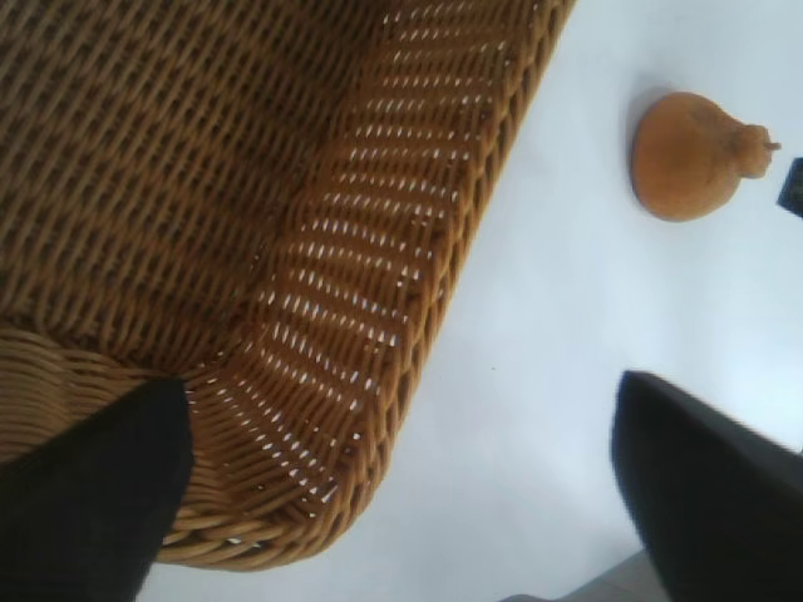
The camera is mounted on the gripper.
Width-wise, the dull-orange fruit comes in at 0.069m.
